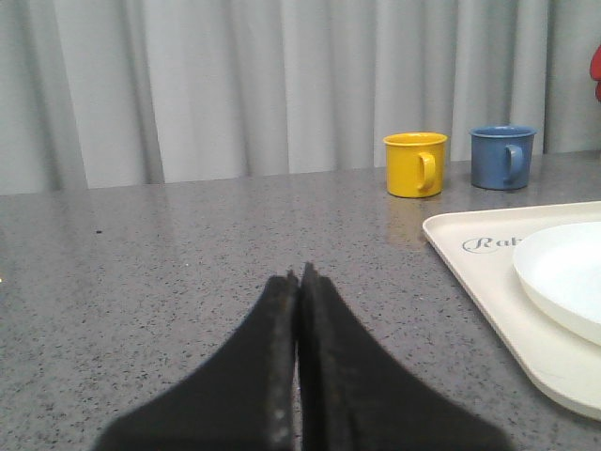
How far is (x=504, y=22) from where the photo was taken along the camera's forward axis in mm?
667

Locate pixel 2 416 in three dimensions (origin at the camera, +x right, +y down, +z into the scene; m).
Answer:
(-0.160, 0.113, 0.247)

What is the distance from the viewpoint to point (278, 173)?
0.73m

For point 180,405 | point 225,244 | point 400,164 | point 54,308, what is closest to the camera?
point 180,405

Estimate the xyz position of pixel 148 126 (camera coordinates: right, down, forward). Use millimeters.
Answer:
(-234, -120, 710)

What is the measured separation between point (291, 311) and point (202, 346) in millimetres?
214

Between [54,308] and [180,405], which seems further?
[54,308]

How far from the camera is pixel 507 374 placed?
24.8 cm

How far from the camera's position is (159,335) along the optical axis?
0.31 metres

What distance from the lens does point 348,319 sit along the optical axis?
3.69 inches

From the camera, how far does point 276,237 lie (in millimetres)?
469

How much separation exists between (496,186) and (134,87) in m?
0.52

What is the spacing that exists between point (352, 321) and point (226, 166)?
2.110 feet

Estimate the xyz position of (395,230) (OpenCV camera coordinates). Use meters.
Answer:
(0.094, 0.026, 0.459)

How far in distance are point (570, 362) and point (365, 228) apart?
242mm

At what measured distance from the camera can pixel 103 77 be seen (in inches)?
26.45

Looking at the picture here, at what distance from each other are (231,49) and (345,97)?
181 mm

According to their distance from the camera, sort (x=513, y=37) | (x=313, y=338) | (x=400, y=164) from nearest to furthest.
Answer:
(x=313, y=338), (x=400, y=164), (x=513, y=37)

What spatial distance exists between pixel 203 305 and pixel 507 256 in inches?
9.69

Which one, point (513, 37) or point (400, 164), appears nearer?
point (400, 164)

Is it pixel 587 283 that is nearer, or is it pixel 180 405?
pixel 180 405

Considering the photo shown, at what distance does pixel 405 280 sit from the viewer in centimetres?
35.6

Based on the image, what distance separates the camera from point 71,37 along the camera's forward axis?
654mm
